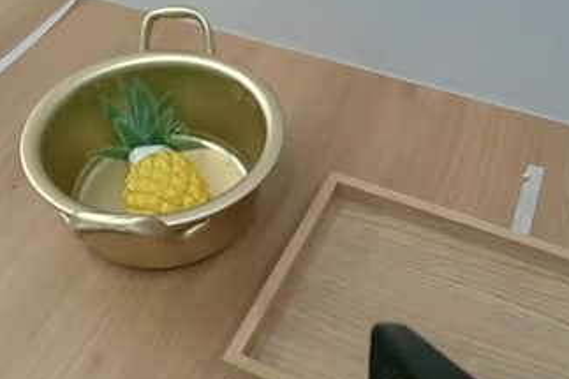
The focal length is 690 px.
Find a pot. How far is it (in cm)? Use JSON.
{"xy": [229, 110], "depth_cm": 48.6}
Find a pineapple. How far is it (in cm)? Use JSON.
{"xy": [164, 184], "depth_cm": 41.8}
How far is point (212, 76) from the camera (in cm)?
48.0
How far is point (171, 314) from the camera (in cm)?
42.3
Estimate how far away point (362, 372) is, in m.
0.384
